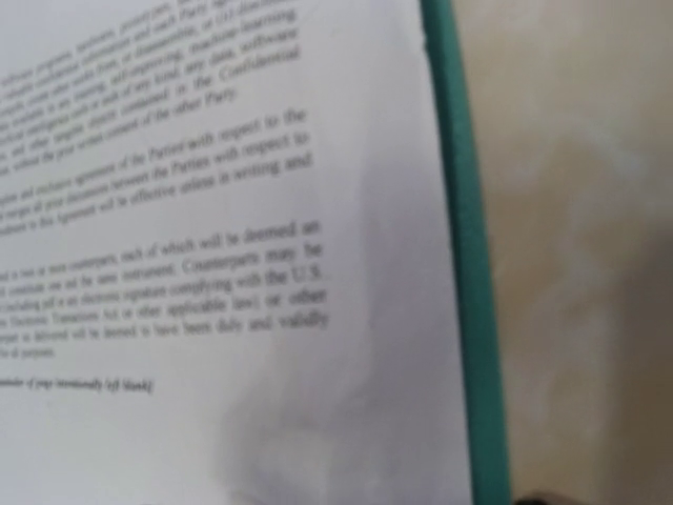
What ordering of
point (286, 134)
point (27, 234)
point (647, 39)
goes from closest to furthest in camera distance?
1. point (647, 39)
2. point (286, 134)
3. point (27, 234)

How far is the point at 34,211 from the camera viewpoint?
5.98 inches

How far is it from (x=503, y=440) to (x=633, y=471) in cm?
2.7

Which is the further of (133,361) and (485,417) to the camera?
(133,361)

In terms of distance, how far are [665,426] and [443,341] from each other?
47 mm

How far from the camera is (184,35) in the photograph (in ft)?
0.430

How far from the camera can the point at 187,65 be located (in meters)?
0.131

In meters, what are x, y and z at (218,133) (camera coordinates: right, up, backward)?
(-0.028, 0.030, -0.127)

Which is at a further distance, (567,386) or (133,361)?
(133,361)

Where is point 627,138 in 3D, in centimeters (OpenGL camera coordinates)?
(5.8, 2.3, -9.7)

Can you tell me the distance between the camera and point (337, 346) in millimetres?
117

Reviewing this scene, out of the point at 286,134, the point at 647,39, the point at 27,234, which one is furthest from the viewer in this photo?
the point at 27,234

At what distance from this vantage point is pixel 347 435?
116 millimetres

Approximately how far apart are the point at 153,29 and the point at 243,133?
0.142 feet

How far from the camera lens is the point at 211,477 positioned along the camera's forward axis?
0.420 ft

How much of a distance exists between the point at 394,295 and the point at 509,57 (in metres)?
0.055

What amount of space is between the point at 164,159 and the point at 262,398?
6.4 centimetres

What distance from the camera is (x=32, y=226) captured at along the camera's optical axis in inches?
5.99

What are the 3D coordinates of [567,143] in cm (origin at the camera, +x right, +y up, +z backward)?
(4.7, 2.2, -10.1)

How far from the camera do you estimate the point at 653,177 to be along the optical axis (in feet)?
0.311

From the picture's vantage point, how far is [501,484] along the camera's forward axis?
0.104 m

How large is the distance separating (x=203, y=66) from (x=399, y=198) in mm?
60

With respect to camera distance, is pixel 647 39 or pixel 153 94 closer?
pixel 647 39
